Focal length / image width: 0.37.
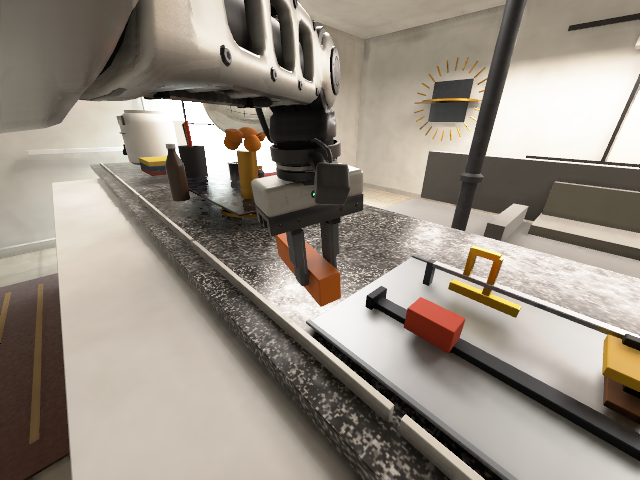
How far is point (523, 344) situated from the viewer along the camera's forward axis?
1.498 ft

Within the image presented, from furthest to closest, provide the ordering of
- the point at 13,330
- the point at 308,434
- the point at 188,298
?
the point at 13,330 → the point at 188,298 → the point at 308,434

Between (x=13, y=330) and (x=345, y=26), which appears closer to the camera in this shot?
(x=13, y=330)

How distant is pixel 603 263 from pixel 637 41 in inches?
104.75

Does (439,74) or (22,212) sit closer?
(22,212)

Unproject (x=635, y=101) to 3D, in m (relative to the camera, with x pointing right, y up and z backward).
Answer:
(3.536, 1.552, -2.895)

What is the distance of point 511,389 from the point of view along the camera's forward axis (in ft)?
1.238

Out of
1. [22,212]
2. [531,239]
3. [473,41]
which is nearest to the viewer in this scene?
[531,239]

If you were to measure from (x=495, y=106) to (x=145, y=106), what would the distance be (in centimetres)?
341.8

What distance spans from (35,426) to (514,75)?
5.633 meters

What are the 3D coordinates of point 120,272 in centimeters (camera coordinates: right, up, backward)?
(-56.4, -9.2, -73.1)

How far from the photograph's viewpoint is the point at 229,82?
0.310 feet

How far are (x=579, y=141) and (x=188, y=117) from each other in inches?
199.87

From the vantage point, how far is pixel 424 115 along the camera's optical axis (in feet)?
15.124

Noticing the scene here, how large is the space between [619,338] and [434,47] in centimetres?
523.7

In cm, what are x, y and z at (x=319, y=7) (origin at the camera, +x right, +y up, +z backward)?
(-0.7, 333.1, -370.1)

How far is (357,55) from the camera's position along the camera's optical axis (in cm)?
502.7

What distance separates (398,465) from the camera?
0.299 meters

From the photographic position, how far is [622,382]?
0.340 m

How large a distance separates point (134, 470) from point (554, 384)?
1.926ft

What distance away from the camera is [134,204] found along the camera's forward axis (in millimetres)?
1205

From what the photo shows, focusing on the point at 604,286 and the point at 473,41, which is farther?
the point at 473,41

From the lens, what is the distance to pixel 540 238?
2.313 meters
